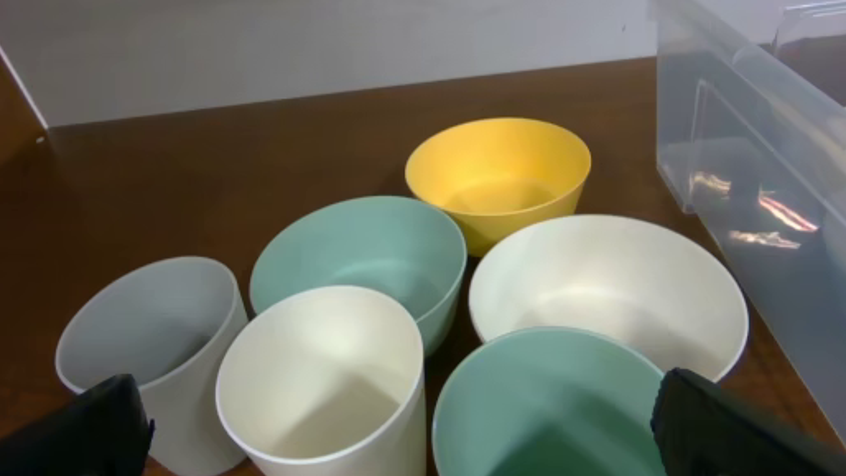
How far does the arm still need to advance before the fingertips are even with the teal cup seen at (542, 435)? 8.1 centimetres along the approach axis.
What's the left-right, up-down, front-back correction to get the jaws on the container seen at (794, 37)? 26.0 centimetres right, 2.2 centimetres up and 30.1 centimetres forward from the fingertips.
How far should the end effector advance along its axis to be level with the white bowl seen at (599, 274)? Around 17.9 centimetres forward.
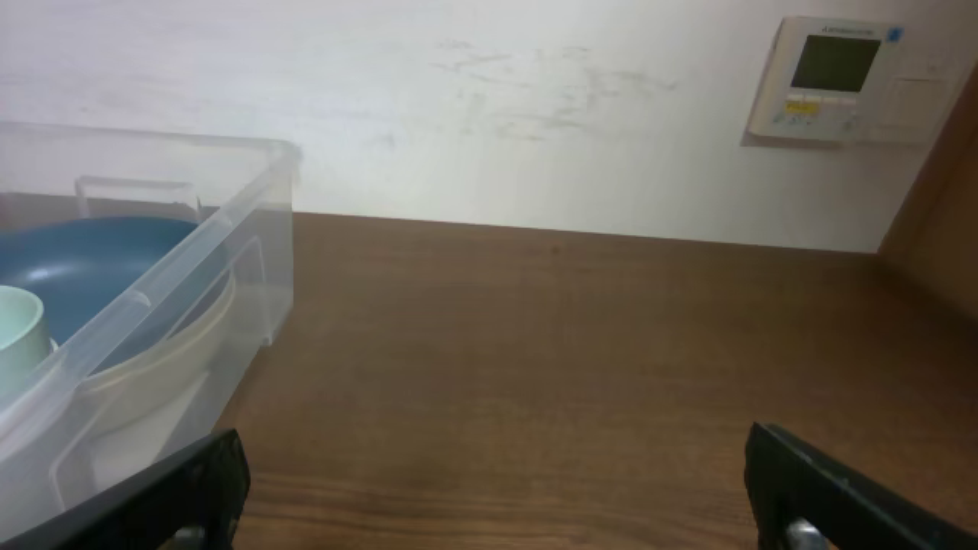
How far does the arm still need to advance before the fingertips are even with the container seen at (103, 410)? 7.0 centimetres along the approach axis.
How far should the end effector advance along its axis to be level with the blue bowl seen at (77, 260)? Around 27.3 centimetres forward.
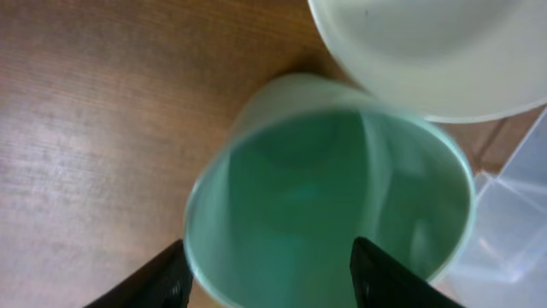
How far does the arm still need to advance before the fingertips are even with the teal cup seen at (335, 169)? 5.5 centimetres along the approach axis.
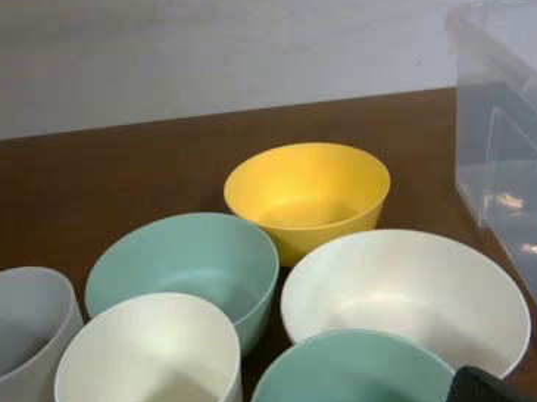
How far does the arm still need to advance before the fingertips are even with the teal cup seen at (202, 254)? 23.0 centimetres along the approach axis.
